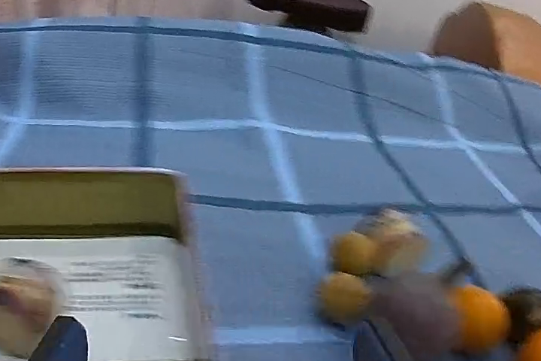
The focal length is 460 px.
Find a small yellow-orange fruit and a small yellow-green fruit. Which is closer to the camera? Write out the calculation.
Small yellow-orange fruit: pixel (482, 310), depth ~ 20.5 cm
Small yellow-green fruit: pixel (352, 253), depth ~ 24.6 cm
Comparison: 20.5 < 24.6
Closer to the camera: small yellow-orange fruit
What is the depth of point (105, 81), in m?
0.388
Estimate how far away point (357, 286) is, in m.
0.221
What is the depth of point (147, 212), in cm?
24.8
